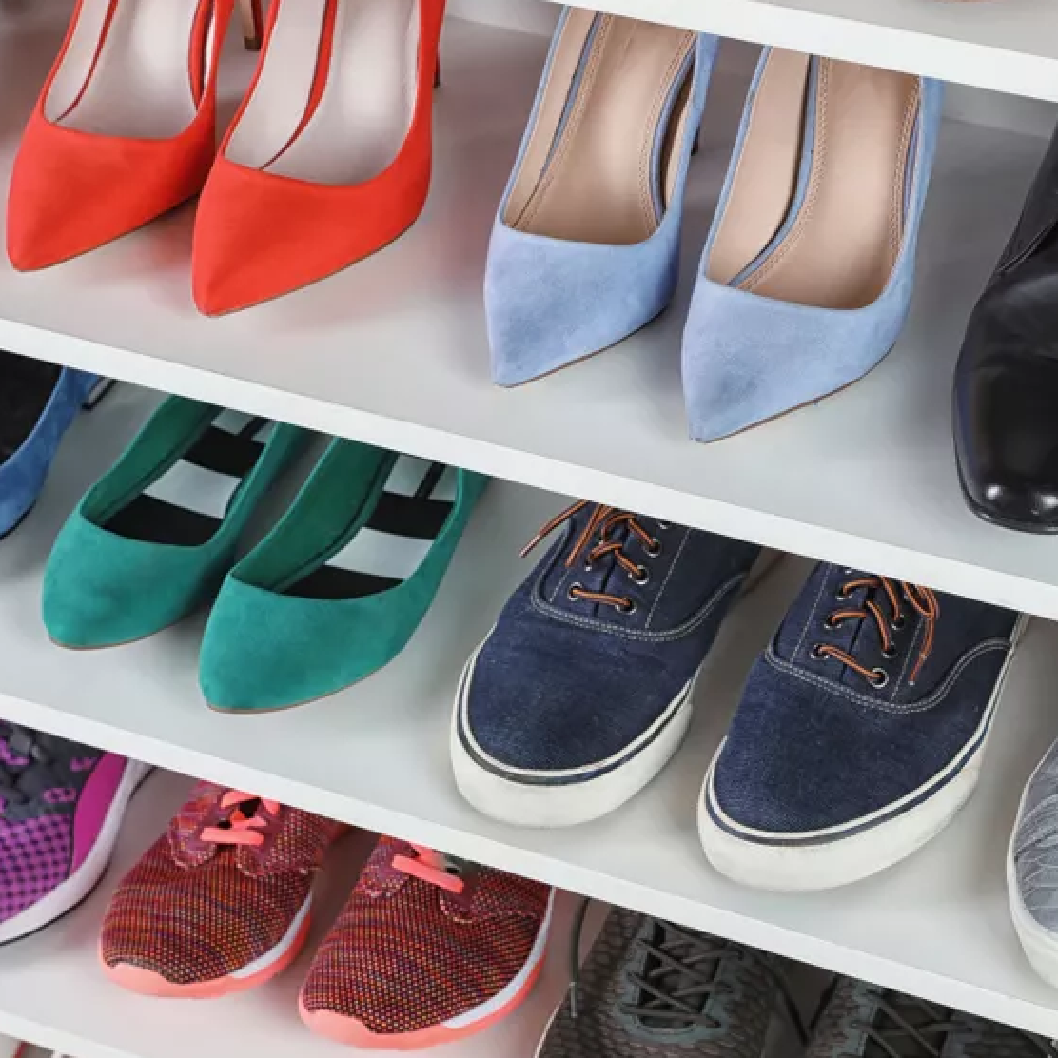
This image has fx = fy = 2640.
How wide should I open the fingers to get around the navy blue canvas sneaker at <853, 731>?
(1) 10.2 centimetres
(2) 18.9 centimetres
1
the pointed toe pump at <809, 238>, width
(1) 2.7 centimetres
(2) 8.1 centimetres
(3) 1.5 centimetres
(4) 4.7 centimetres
2
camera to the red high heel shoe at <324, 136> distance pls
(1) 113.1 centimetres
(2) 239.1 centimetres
1
